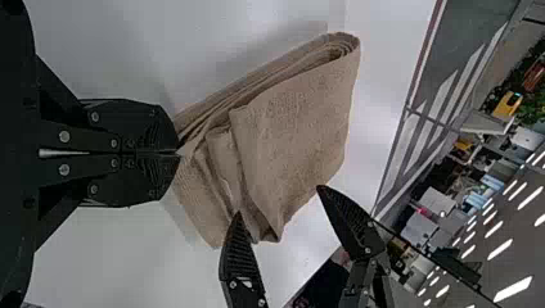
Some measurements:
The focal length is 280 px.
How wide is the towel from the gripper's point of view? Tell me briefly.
Close to 20.5 cm.
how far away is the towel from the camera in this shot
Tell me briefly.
It's about 23.8 cm away.
